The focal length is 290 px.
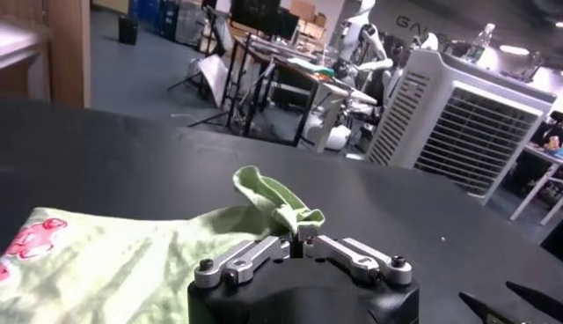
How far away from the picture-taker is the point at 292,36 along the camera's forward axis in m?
3.954

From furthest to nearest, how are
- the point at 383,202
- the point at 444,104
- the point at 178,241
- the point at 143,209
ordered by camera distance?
the point at 444,104 > the point at 383,202 > the point at 143,209 > the point at 178,241

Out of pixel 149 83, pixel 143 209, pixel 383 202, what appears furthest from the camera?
pixel 149 83

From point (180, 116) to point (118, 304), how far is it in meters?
2.603

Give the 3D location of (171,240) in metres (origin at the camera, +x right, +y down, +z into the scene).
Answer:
(-0.115, 0.081, 0.300)

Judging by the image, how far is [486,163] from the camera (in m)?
1.365

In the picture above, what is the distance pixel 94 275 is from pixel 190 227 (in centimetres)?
10.2

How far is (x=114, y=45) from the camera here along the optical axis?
4065 mm

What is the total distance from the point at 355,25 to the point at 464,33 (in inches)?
191.24

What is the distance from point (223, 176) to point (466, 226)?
51.2 cm

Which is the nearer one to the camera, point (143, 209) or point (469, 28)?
point (143, 209)

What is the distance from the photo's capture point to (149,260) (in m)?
0.272

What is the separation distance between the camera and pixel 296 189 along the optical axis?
0.507 m

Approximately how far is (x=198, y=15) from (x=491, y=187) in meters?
5.649

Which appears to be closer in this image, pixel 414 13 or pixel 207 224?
pixel 207 224

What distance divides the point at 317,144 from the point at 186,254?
1685 mm

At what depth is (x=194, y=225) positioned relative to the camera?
326 mm

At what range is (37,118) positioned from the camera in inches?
17.46

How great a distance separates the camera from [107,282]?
240 millimetres

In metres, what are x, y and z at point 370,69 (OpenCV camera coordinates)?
(0.791, -0.835, 2.569)

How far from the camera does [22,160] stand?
356 millimetres

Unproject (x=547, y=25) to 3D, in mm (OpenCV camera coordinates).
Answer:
(5039, -2593, 5456)

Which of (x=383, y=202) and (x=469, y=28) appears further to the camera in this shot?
(x=469, y=28)
